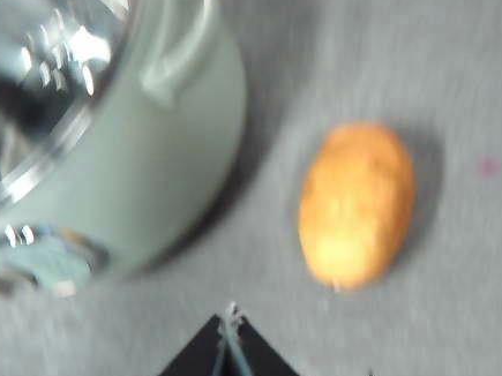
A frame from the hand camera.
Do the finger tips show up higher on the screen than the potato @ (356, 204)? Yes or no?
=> No.
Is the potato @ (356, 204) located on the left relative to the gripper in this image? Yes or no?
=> No.
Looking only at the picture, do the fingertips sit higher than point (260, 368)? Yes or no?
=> Yes.
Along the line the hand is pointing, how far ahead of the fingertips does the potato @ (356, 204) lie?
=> 0.132 m.
